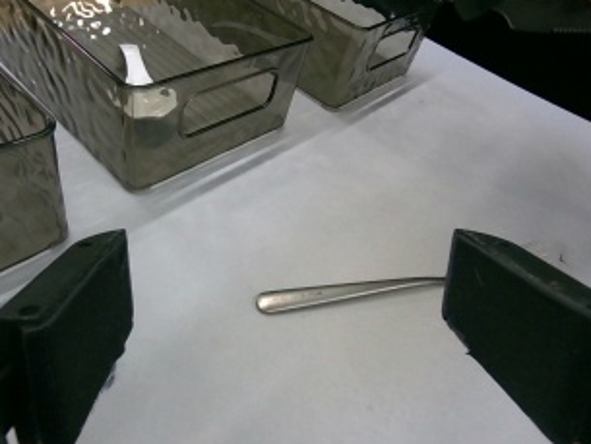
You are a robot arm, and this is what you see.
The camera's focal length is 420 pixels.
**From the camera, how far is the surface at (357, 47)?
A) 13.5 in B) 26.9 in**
A

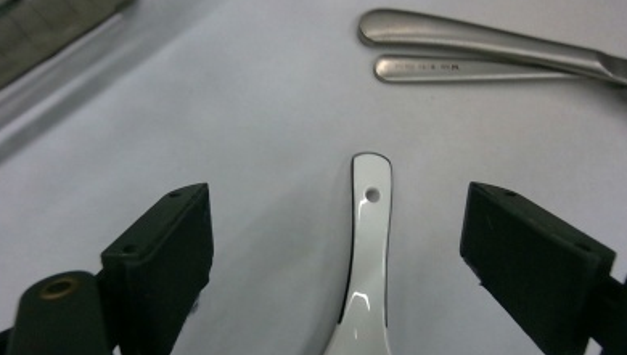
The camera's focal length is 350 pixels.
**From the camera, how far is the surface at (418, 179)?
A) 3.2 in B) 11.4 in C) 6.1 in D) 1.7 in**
C

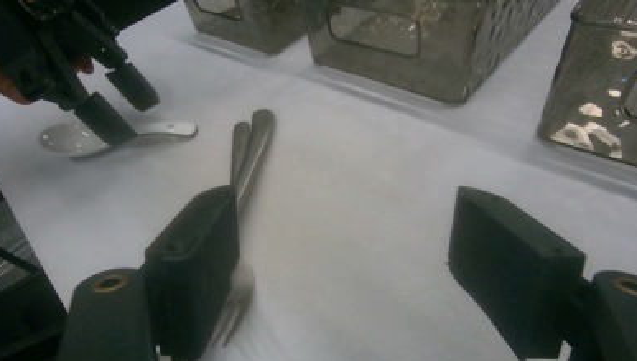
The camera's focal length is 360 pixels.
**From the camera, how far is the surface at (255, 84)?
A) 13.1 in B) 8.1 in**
A

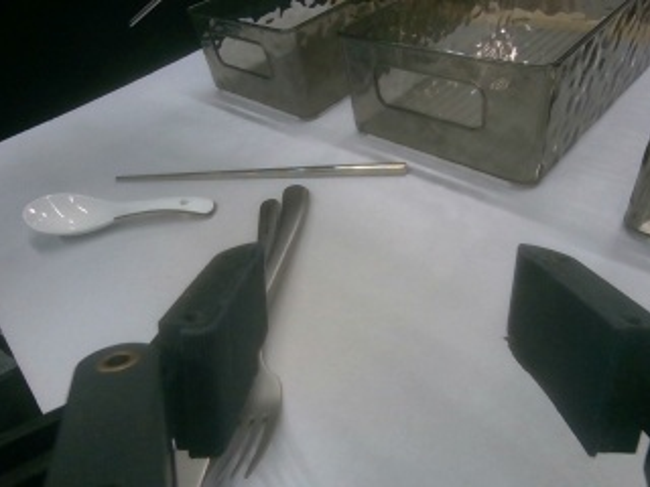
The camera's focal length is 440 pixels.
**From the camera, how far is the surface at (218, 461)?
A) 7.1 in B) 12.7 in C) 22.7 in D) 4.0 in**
A

